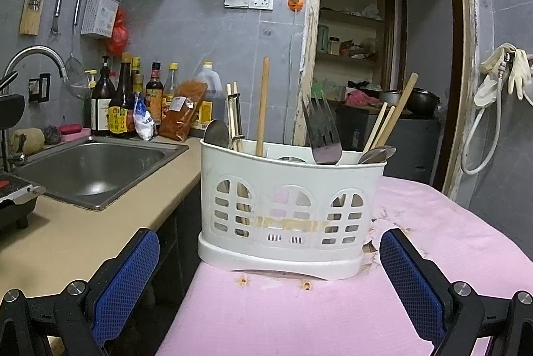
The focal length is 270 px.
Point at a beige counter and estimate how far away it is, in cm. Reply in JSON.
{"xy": [62, 238], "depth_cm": 23.8}
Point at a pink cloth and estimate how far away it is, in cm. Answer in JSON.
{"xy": [299, 339], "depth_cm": 17.4}
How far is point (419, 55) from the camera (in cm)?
157.1
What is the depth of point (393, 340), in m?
0.166
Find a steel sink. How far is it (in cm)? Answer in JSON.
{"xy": [100, 170], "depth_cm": 69.1}
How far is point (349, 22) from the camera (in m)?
2.051
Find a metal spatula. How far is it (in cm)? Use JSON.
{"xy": [321, 133], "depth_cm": 21.6}
